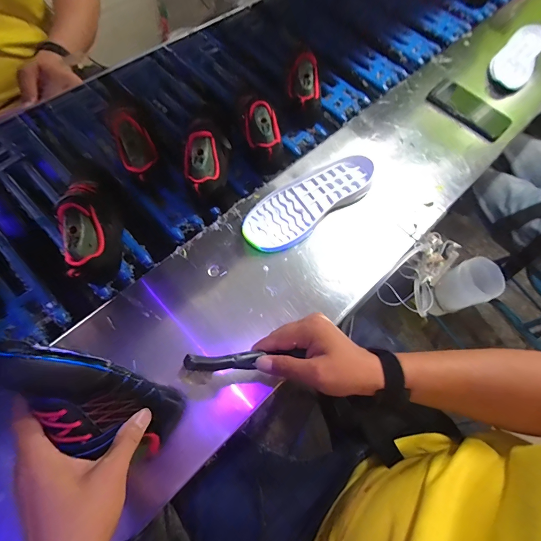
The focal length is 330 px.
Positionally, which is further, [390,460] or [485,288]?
[485,288]

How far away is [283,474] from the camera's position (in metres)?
0.496

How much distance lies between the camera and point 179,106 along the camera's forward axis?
2.103 feet

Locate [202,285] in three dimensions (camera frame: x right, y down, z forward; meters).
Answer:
(-0.098, 0.022, 0.471)

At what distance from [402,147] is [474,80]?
290 mm

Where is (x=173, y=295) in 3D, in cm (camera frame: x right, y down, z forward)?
(-13.6, 3.5, 46.1)

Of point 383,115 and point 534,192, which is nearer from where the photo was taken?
point 383,115

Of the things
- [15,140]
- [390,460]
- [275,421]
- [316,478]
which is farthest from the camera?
[275,421]

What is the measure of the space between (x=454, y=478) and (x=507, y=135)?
0.680 metres

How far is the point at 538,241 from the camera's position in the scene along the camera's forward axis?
2.340 ft

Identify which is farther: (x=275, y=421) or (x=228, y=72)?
(x=275, y=421)

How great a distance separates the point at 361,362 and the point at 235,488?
11.20 inches

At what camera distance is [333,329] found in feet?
1.138

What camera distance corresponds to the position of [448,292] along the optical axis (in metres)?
0.565

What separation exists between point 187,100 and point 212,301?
0.430 metres

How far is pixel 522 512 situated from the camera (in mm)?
232

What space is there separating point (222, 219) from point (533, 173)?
2.500 feet

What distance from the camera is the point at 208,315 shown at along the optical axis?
45.4cm

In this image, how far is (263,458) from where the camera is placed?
515mm

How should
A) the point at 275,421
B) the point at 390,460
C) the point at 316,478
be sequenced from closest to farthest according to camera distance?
the point at 390,460, the point at 316,478, the point at 275,421

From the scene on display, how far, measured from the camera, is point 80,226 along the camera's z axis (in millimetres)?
435

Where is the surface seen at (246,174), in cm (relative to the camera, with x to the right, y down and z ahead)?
(-4.4, -17.4, 59.5)

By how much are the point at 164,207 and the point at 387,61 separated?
23.62 inches
